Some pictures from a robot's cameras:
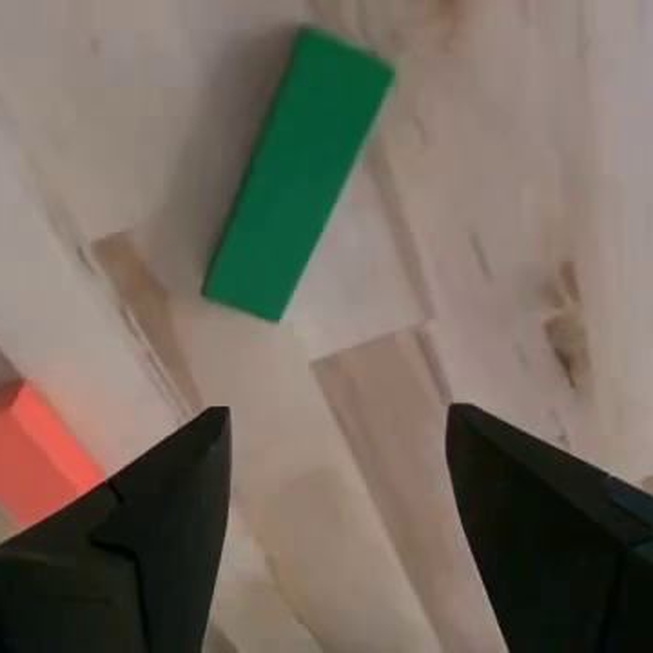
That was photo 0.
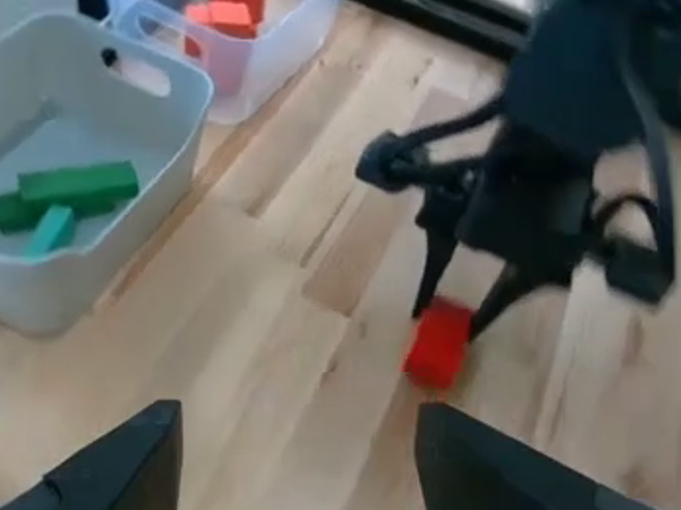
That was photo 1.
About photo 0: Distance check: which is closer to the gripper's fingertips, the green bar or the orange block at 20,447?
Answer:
the green bar
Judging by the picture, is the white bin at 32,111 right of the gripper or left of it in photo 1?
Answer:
left
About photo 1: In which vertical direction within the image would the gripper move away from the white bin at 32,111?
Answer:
down
